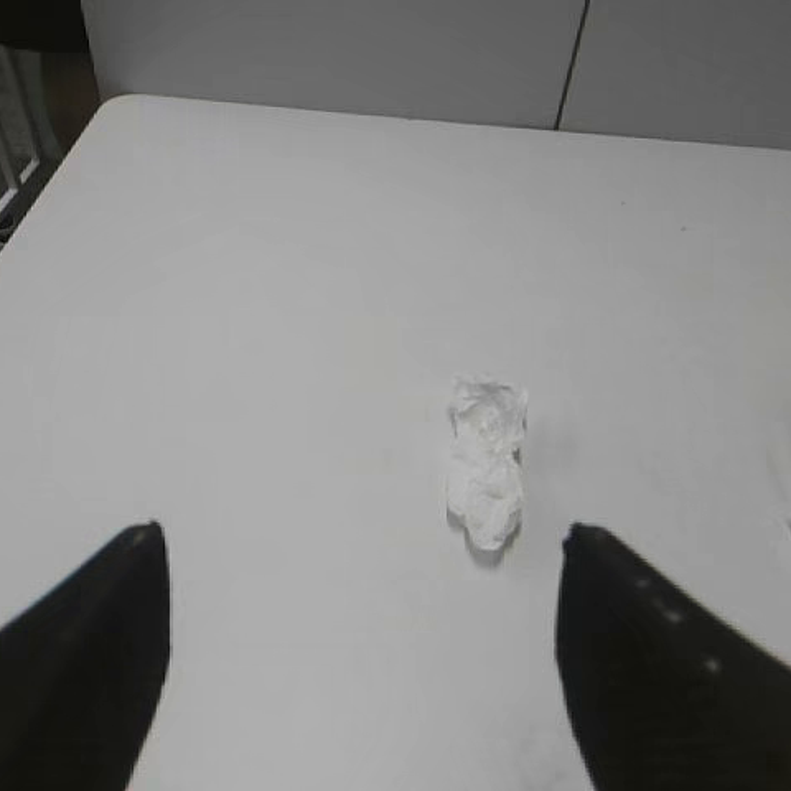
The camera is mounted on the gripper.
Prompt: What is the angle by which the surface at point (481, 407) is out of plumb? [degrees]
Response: 60 deg.

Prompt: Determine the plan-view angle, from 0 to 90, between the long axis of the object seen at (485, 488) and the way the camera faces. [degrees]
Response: 2 deg.

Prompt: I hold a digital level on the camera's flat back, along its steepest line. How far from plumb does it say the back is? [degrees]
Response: 48 deg.

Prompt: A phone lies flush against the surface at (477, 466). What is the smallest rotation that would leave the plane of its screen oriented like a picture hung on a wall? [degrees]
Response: 76 deg.

